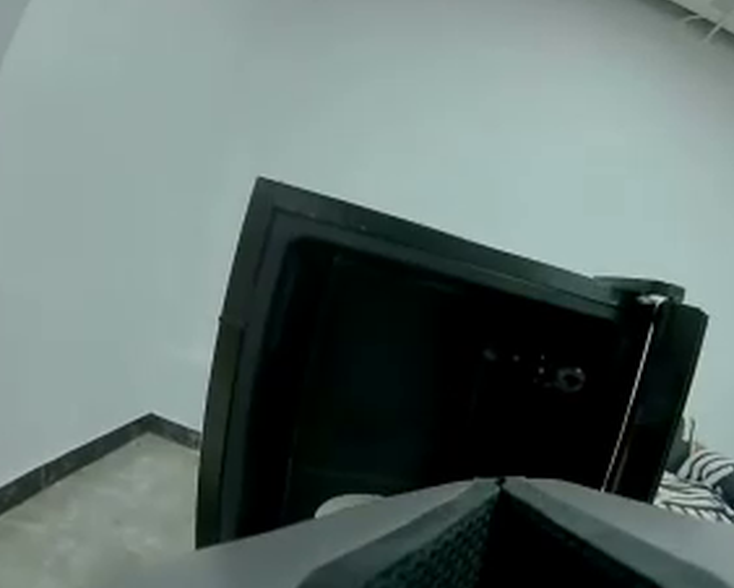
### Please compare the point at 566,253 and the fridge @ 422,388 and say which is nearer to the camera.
The fridge @ 422,388

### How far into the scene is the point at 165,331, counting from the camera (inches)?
69.1 inches

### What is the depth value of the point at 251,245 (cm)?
29.5 centimeters

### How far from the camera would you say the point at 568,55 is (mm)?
1412 millimeters

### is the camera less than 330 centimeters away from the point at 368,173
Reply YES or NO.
YES

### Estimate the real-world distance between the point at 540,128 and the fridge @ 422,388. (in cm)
134.3 centimeters

